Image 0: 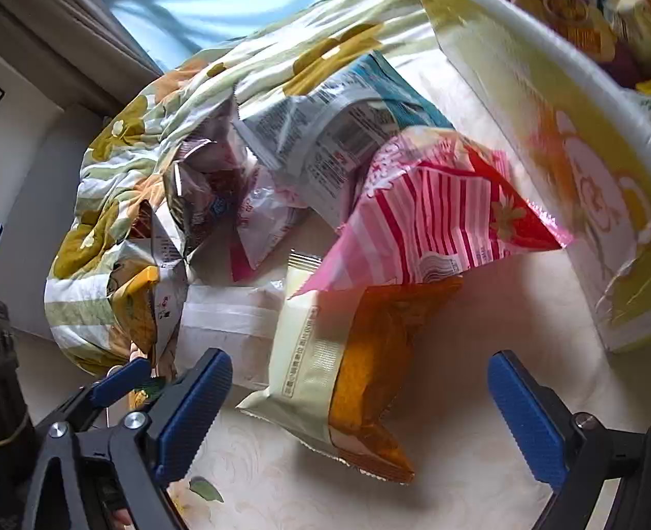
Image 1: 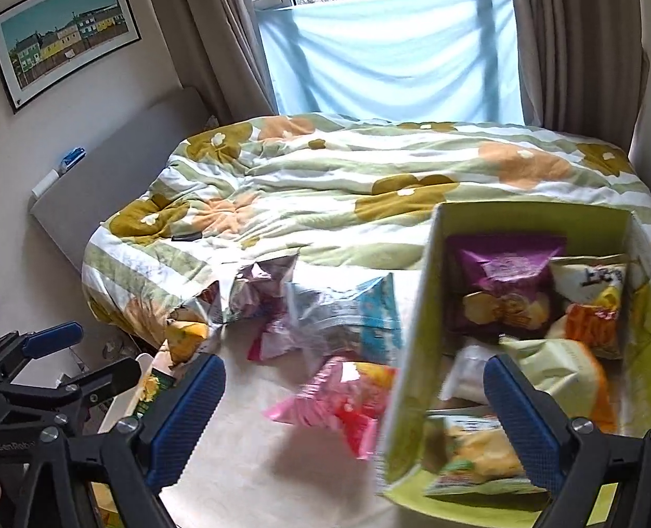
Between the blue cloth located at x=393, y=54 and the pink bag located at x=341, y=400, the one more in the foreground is the pink bag.
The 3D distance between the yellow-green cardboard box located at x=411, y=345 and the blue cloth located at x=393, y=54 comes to 146.1 cm.
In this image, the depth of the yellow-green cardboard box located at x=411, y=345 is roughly 23.4 cm.
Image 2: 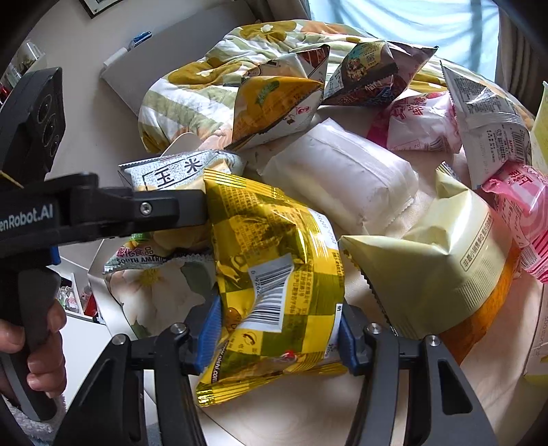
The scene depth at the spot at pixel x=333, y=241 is 9.1 cm.
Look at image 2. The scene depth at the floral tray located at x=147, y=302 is 15.5 cm.
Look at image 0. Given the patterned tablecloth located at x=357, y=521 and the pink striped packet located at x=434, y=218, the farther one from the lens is the patterned tablecloth.
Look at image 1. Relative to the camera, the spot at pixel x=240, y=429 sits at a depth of 34.0 cm.
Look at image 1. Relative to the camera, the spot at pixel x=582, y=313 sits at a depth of 23.5 cm.
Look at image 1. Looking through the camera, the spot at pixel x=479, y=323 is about 31.8 cm away.
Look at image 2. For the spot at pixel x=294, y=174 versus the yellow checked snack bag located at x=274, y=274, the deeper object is the spot at pixel x=294, y=174.
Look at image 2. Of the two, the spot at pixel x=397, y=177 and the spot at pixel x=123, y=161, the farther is the spot at pixel x=123, y=161.
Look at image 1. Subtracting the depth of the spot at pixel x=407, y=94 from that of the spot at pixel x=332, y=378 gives -105.4 cm.
